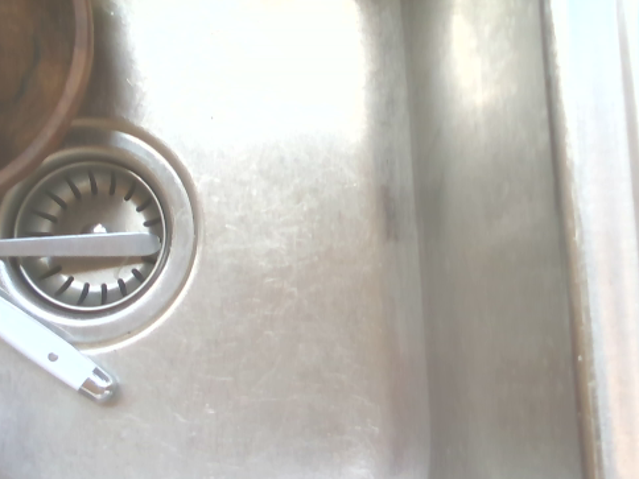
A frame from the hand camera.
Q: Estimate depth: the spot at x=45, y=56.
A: It's 39.7 cm away.
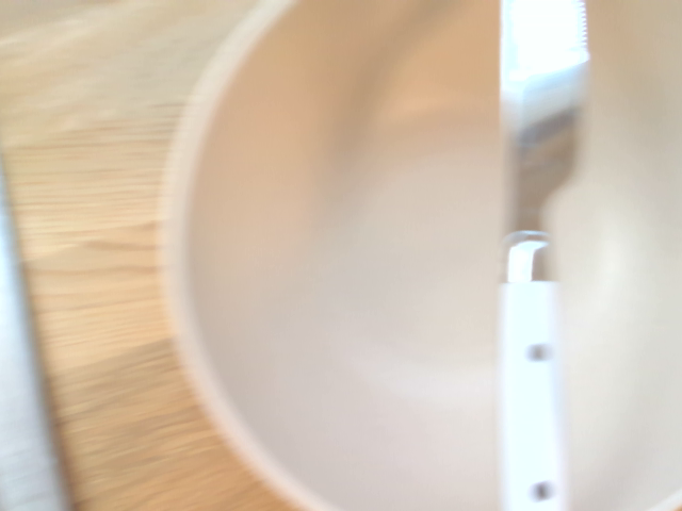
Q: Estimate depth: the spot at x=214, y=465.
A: It's 27.8 cm away.
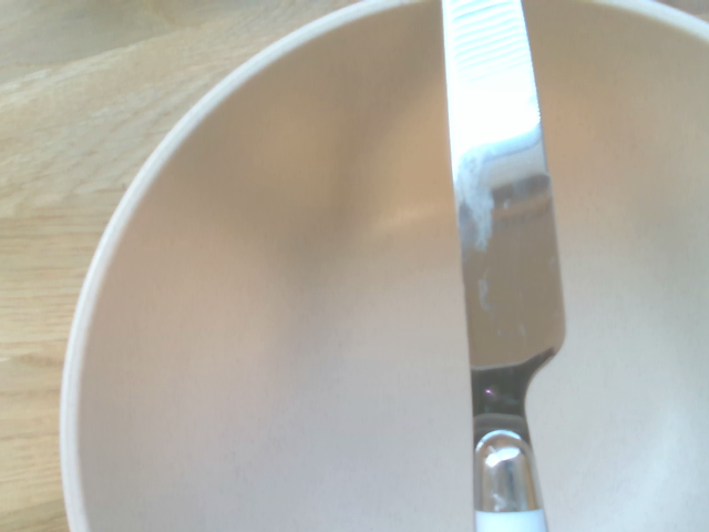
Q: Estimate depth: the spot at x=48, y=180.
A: It's 25.3 cm away.
